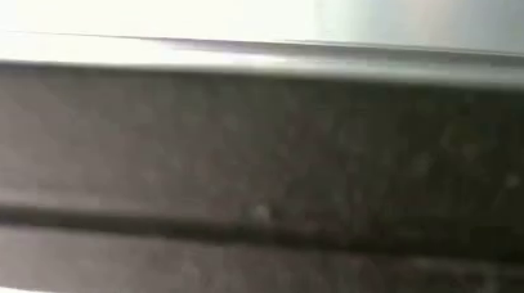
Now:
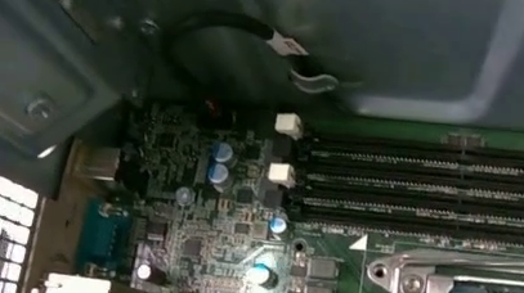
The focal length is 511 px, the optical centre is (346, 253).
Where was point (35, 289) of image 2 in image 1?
out of view
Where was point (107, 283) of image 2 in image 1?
out of view
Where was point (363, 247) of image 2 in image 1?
out of view
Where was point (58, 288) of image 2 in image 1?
out of view
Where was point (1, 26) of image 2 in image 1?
out of view
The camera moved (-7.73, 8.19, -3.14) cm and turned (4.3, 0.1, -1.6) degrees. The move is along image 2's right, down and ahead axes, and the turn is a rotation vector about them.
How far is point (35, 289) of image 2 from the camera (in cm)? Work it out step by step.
In image 1: out of view, so can't triangulate
Depth ≈ 17.1 cm
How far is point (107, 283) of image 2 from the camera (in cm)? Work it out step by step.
In image 1: out of view, so can't triangulate
Depth ≈ 17.2 cm
